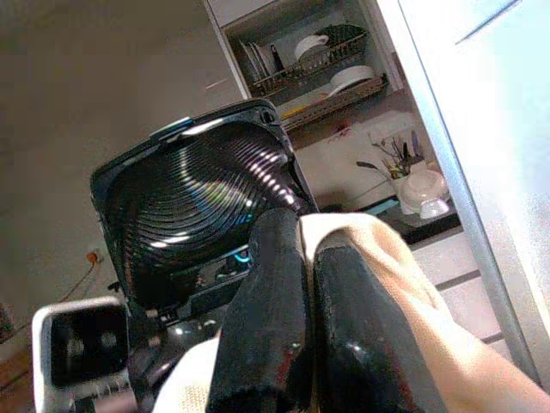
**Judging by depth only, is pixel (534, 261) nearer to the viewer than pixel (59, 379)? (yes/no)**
No

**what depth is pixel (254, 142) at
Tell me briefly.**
31.1 inches.

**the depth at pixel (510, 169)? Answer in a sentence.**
That's 10.1 inches.

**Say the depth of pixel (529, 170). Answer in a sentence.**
It's about 9.5 inches away.

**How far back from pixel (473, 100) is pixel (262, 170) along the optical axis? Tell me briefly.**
Around 20.1 inches deeper.

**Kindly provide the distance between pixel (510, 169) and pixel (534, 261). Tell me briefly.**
Roughly 2.9 inches in a straight line.

